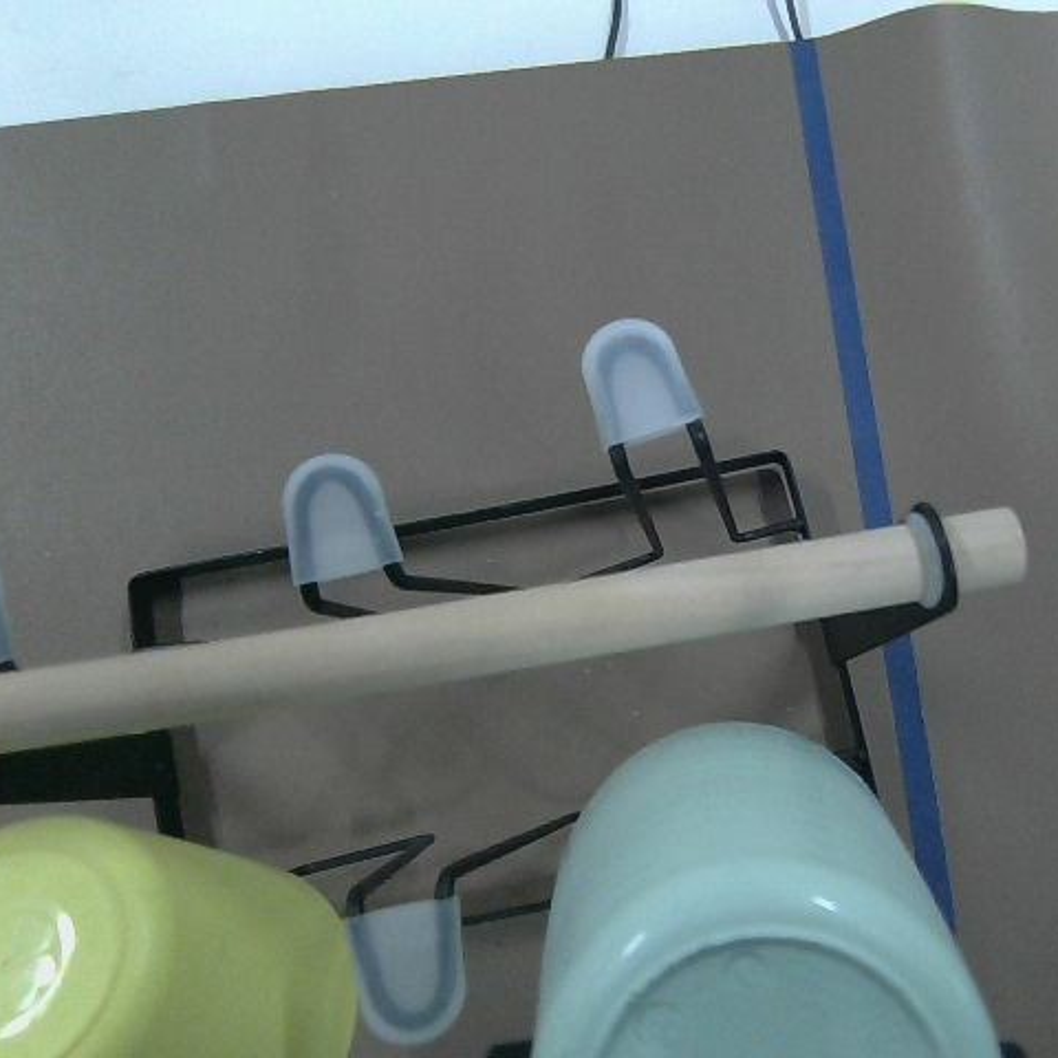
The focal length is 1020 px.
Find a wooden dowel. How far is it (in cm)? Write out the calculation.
Location: (486, 629)
Edge pixels: (443, 602), (456, 680)
Span in the image = √((456 - 443)² + (680 - 602)²) = 79 px
Physical span ≈ 1.3 cm
Depth = focal length × physical span / span in the image = 1020 × 1.3 / 79 = 16.8 cm
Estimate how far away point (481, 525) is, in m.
0.361
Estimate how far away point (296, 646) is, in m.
0.173
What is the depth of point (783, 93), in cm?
39.3
